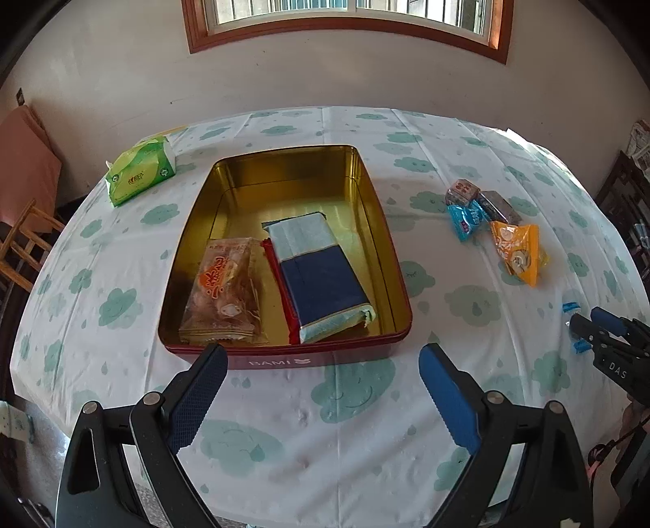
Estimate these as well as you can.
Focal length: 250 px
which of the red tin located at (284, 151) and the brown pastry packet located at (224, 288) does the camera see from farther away The red tin
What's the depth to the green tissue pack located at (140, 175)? 12.1 inches
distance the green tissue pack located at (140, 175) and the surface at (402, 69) 45.1 inches
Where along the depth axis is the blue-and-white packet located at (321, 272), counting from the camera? 7.6 inches
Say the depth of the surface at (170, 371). 6.9 inches
